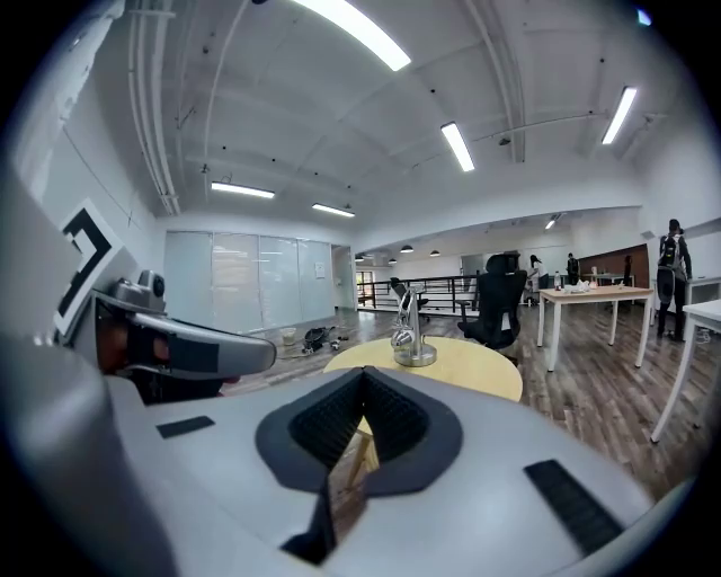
Q1. Tell me how far into the scene the lamp seen at (411,333) sits, measured from the camera. I need it in meters. Answer in a sentence.
A1. Seen from the camera, the lamp seen at (411,333) lies at a depth of 0.49 meters.

Q2. Who's closer to the camera, the point at (282,150) or the point at (302,355)? Answer in a sentence.
A2. For the point at (282,150) versus the point at (302,355), closer to the camera is the point at (302,355).

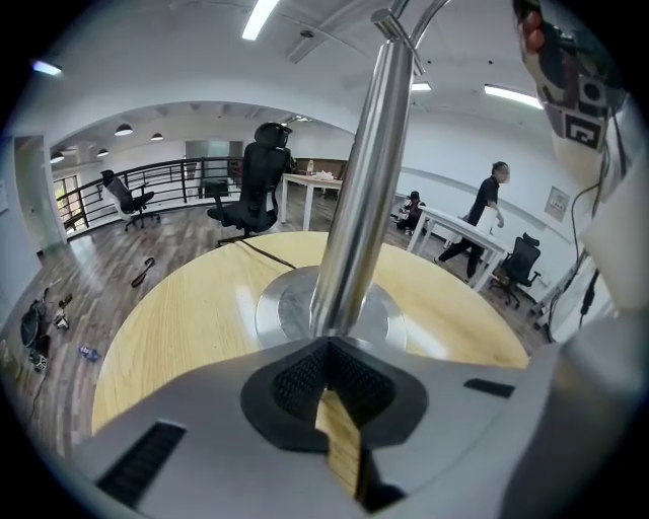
Q3. Tell me how far into the scene the point at (353,226) sits, measured from the camera. I need it in meters. Answer in a sentence.
A3. Seen from the camera, the point at (353,226) lies at a depth of 0.09 meters.

Q4. Who's closer to the camera, the pole seen at (358,202) or the point at (248,211)? Answer in a sentence.
A4. For the pole seen at (358,202) versus the point at (248,211), closer to the camera is the pole seen at (358,202).

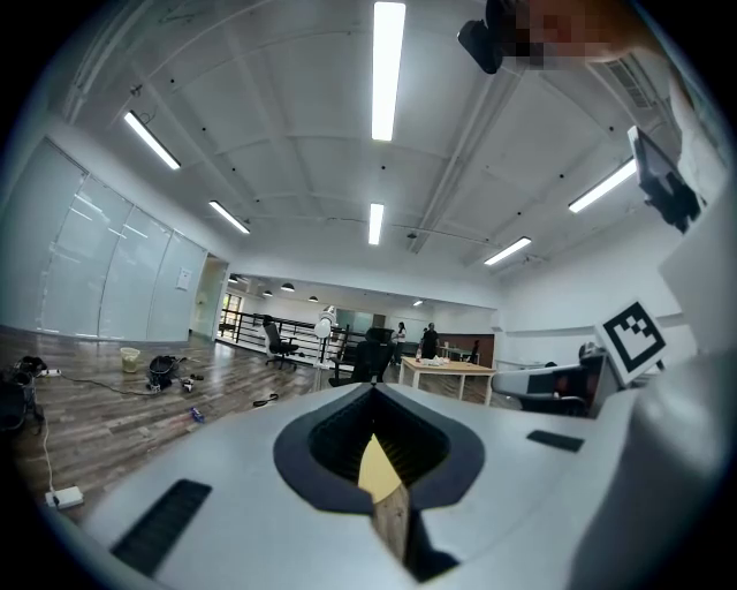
Q5. Tell me how far into the scene the point at (251,255) sits, measured from the camera. I need it in meters. Answer in a sentence.
A5. Seen from the camera, the point at (251,255) lies at a depth of 4.52 meters.

Q6. Who's closer to the camera, the point at (469,272) or the point at (268,206)? Answer in a sentence.
A6. For the point at (469,272) versus the point at (268,206), closer to the camera is the point at (268,206).

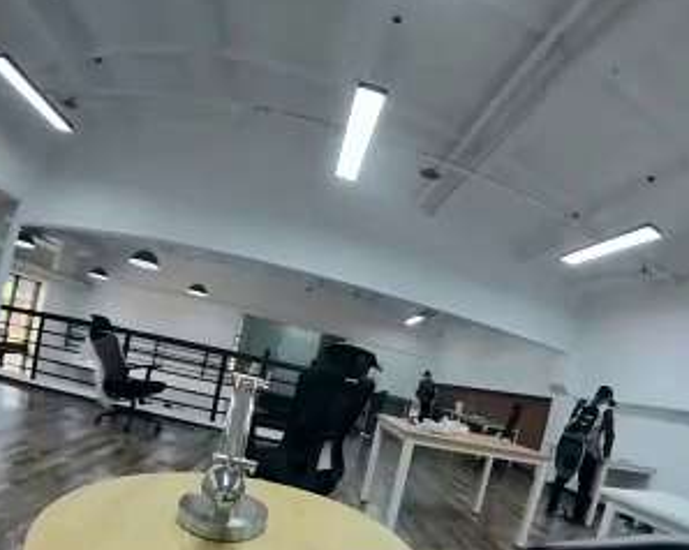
Q7. Tell me how far into the scene the lamp seen at (227,484) sits, measured from the camera. I need it in meters. Answer in a sentence.
A7. Seen from the camera, the lamp seen at (227,484) lies at a depth of 0.38 meters.

Q8. Who's closer to the camera, the point at (627,500) or the point at (643,454)? Answer in a sentence.
A8. For the point at (627,500) versus the point at (643,454), closer to the camera is the point at (627,500).

